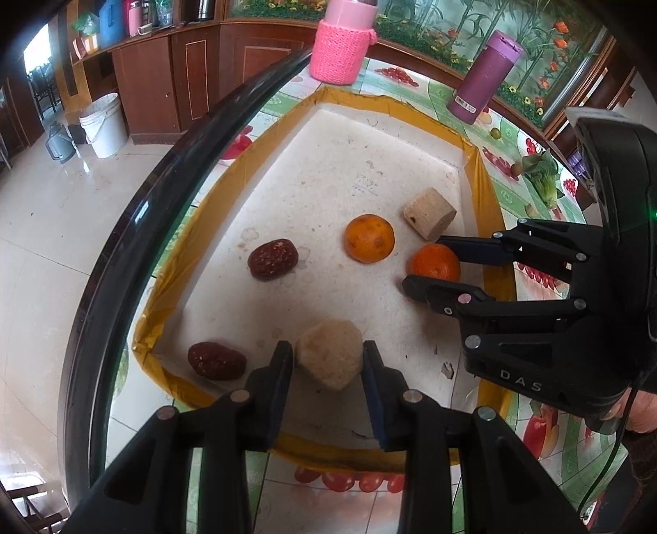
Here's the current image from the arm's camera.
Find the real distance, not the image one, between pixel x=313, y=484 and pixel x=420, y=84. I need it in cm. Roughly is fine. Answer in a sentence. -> Between pixel x=313, y=484 and pixel x=420, y=84, the distance is 62 cm.
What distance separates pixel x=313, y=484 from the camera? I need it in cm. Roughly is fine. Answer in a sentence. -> The range from the camera to pixel x=313, y=484 is 11 cm.
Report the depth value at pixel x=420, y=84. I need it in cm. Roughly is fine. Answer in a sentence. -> Pixel x=420, y=84 is at a depth of 38 cm.
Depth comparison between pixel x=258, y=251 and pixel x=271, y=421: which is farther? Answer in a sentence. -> Between pixel x=258, y=251 and pixel x=271, y=421, the one lying at greater depth is pixel x=258, y=251.
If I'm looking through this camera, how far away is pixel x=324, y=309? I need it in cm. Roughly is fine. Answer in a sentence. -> The camera is separated from pixel x=324, y=309 by 15 cm.
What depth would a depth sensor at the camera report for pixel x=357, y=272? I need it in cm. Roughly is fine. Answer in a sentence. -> The camera is separated from pixel x=357, y=272 by 16 cm.
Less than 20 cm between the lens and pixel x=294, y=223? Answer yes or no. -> yes
